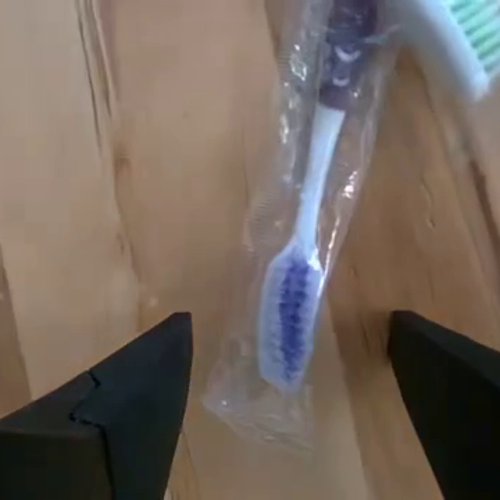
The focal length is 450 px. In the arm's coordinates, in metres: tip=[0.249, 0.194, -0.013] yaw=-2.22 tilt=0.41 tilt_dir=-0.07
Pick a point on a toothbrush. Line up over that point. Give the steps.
Toothbrush: at (295, 272)
Going straight down, the gripper lands at: (299, 325)
Gap right in the image ≈ 0.000 m
Gap up in the image ≈ 0.013 m
Image right, in the arm's axes = (cos(yaw), sin(yaw)) = (cos(-2.22), sin(-2.22)) = (-0.605, -0.797)
Image up, in the arm's axes = (-sin(yaw), cos(yaw)) = (0.797, -0.605)
Move = gap right × image right + gap up × image up = 0.000 × (-0.605, -0.797) + 0.013 × (0.797, -0.605) = (0.010, -0.008) m
New position = tip + move = (0.249, 0.194) + (0.010, -0.008) = (0.259, 0.186) m
Distance to move = √(0.010² + (-0.008)²) = 0.013 m
Lined up before moving (within 0.02 m)? 0.013 < 0.02, so yes
